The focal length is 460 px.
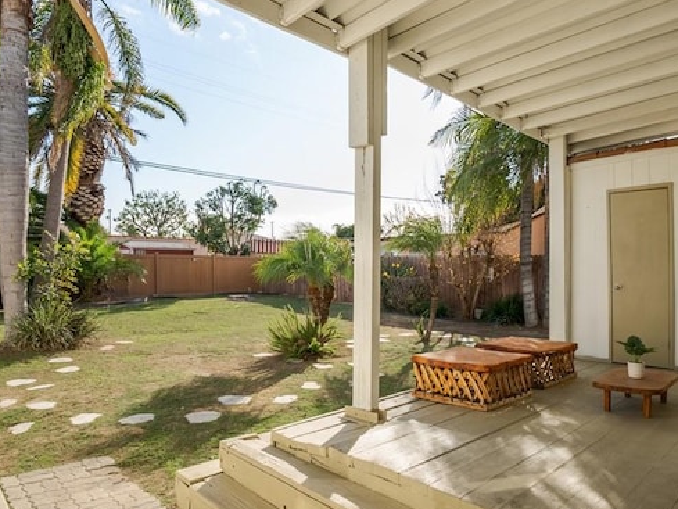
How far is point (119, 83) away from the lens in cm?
1145

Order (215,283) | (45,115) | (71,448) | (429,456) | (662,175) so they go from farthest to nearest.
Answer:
1. (215,283)
2. (45,115)
3. (662,175)
4. (71,448)
5. (429,456)

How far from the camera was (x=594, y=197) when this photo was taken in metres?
5.29

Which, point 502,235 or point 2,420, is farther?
point 502,235

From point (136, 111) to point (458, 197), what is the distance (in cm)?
1013

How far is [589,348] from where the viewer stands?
5.29 meters

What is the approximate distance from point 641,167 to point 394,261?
808cm

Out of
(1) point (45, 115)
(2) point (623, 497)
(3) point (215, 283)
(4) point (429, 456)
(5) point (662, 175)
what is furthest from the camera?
(3) point (215, 283)

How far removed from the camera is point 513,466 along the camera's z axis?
7.28 ft

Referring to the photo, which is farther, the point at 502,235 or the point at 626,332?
the point at 502,235

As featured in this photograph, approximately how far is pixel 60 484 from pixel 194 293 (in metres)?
14.8

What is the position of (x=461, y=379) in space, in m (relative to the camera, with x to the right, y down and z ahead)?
(0.87, 0.90, 3.30)

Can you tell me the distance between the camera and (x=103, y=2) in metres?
8.65

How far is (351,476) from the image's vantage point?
2317mm

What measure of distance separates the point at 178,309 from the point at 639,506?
11.4 m

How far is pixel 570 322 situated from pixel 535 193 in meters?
7.09

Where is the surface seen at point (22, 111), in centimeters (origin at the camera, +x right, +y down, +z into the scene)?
(-482, -218, 682)

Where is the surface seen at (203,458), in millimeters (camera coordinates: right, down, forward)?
(-944, 1414, 3160)

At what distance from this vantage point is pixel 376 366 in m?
3.07

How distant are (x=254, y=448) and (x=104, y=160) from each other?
14.0m

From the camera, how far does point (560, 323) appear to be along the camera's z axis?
5325 millimetres

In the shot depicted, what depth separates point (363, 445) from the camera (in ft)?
8.22

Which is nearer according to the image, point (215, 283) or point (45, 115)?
point (45, 115)
